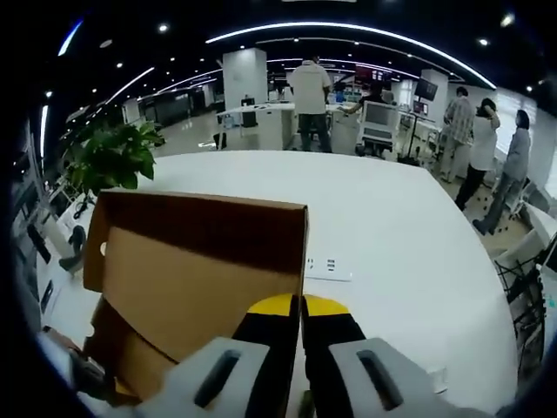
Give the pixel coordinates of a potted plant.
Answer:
(113, 157)

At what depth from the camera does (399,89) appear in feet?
13.714

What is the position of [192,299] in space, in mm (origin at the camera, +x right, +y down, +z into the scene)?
(-92, 79, 137)

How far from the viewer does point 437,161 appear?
250.7cm

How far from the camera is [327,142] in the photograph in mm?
2494

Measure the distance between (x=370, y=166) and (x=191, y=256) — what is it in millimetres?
700

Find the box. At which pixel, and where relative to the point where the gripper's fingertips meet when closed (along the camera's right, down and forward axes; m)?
[191, 262], offset (-0.113, -0.005, 0.033)

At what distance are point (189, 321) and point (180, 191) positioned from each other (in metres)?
0.553

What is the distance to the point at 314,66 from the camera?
5.650 feet

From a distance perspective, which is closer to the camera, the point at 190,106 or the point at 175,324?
the point at 175,324

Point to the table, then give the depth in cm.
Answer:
(409,235), 37.4 cm

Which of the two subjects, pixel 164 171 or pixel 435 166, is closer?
pixel 164 171

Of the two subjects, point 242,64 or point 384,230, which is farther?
point 242,64

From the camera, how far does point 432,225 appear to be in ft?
1.302

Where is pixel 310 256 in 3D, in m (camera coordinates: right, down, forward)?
(0.033, 0.083, 0.344)

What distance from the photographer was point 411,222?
411mm

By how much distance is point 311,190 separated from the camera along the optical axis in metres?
0.532

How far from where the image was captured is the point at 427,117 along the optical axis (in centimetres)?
222.3

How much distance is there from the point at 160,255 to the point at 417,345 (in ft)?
1.254

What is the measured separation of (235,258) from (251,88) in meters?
5.557

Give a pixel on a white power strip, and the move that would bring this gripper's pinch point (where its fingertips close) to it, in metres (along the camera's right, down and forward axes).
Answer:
(329,266), offset (0.055, 0.043, 0.194)
